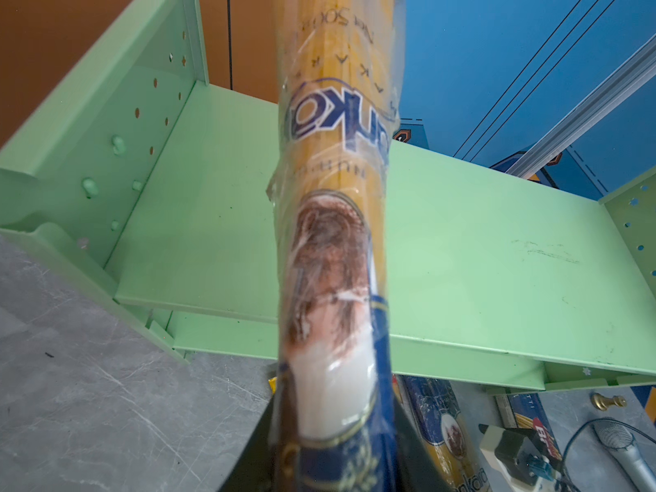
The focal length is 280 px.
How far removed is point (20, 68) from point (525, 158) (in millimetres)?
1012

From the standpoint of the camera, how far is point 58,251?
115 millimetres

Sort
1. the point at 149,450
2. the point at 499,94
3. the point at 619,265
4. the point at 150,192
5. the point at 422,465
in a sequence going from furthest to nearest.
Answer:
the point at 499,94
the point at 149,450
the point at 619,265
the point at 150,192
the point at 422,465

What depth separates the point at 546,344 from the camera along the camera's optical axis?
0.226 metres

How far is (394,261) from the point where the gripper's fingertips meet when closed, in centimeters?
14.4

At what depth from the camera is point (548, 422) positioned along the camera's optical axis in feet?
1.519

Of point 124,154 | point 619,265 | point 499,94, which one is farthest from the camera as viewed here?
point 499,94

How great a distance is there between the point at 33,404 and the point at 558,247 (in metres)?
0.622

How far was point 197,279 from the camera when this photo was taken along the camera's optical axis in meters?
0.178

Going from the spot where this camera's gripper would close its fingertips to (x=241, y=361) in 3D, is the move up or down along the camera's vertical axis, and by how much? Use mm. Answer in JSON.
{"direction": "down", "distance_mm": 110}

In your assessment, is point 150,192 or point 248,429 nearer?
point 150,192

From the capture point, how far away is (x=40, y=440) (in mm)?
327

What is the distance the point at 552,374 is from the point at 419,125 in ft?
1.503

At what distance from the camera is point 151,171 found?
0.204 meters

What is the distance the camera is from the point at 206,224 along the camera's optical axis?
0.644 feet

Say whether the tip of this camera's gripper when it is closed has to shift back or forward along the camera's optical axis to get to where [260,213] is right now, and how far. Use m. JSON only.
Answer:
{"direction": "forward", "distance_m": 0.115}

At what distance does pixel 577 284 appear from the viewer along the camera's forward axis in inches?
10.55

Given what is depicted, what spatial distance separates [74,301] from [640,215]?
733 mm

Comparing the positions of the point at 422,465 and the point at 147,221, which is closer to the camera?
the point at 422,465

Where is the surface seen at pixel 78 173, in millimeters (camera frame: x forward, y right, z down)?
(134, -119, -33)

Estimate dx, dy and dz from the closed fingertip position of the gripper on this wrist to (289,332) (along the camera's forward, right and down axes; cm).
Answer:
(-3.0, -1.0, -3.0)

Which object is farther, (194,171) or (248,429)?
(248,429)

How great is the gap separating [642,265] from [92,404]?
2.203ft

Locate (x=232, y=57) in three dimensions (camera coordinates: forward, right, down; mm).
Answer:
(364, -126, -234)

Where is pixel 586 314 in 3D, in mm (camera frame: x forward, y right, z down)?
(253, 241, 59)

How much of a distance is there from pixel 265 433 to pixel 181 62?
25.8 centimetres

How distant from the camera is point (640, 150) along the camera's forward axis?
569 millimetres
